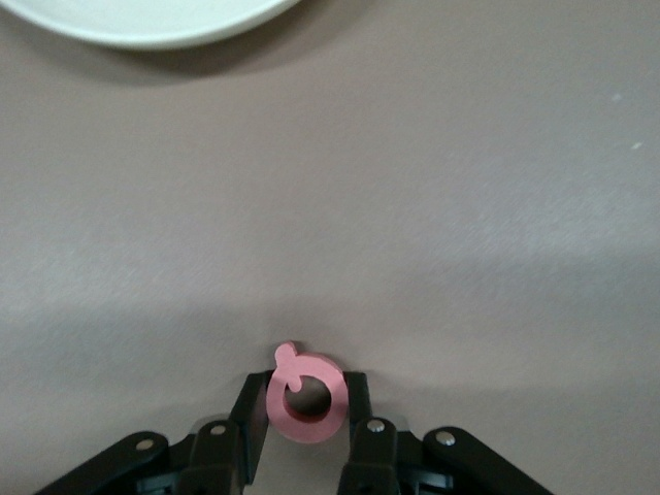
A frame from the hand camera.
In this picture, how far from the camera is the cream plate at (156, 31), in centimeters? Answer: 15.6 cm
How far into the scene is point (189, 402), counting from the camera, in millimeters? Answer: 163 mm
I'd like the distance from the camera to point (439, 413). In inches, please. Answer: 6.2 in
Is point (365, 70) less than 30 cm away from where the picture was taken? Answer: yes
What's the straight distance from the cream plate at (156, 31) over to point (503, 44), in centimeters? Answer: 14.4 cm
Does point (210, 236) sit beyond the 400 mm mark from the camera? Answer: no
